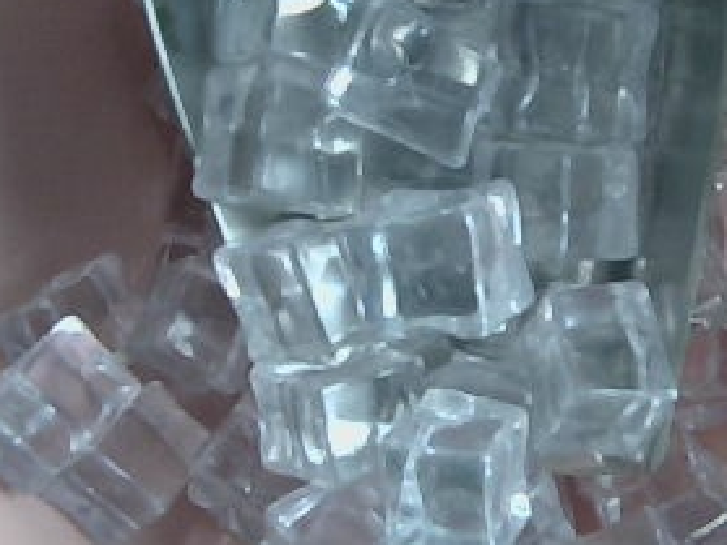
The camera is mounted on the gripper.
Along the viewing direction, how far away is the surface at (598, 402)?
About 0.20 metres.
Judging by depth only, is the surface at (37, 387) nearer to the viewer than the surface at (126, 228)?
Yes
What is the distance between the camera and the surface at (76, 165)?
Estimated at 0.28 metres.
From this vantage point, how far off is the surface at (720, 541)?
Looks like 0.22 metres.
What's the depth of the surface at (71, 522) in this frame?
0.25 metres.
How far would I have to move to get from the surface at (126, 228) to the surface at (720, 541) in a straight line?
Looks like 0.15 metres.
Depth of the surface at (319, 87) from the viewer?
It's roughly 0.21 metres from the lens.
